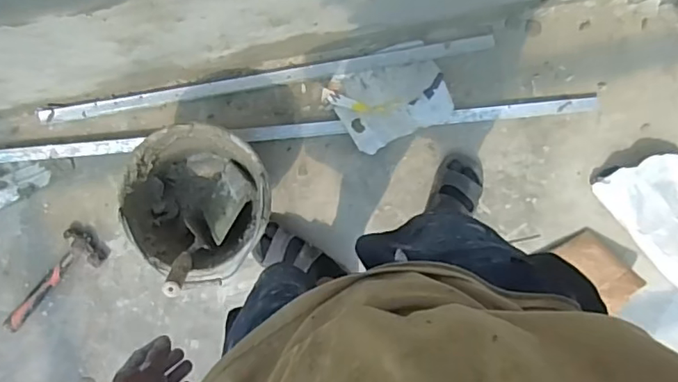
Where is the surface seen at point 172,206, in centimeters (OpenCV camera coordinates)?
(-36.3, 3.2, 114.7)

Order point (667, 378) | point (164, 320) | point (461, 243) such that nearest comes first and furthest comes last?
point (667, 378)
point (461, 243)
point (164, 320)

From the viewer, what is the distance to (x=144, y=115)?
1171 millimetres

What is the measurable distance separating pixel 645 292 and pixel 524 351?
1126 millimetres

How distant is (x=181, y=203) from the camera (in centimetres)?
116.8

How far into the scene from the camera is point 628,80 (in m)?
1.257

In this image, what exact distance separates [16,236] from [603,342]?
3.887 ft

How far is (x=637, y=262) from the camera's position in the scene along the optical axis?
1.308 m

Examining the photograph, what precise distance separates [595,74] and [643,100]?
0.398 ft

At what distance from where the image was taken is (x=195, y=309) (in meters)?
1.197

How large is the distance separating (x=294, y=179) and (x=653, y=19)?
87.0 centimetres

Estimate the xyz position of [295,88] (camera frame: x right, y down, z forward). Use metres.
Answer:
(-0.100, -0.227, 1.189)

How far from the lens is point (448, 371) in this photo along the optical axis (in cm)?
28.4

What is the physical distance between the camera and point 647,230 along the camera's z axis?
1.237 meters

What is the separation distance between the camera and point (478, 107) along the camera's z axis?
4.086ft

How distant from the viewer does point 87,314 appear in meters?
1.184

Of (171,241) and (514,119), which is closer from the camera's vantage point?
(171,241)

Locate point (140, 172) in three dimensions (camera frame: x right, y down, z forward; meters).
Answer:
(-0.389, -0.037, 1.023)

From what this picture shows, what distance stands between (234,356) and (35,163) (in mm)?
910

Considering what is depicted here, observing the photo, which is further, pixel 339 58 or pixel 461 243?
pixel 339 58

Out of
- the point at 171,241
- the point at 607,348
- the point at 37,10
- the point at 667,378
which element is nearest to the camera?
the point at 667,378

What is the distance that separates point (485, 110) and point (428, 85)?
0.139m

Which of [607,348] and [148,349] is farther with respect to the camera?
[148,349]
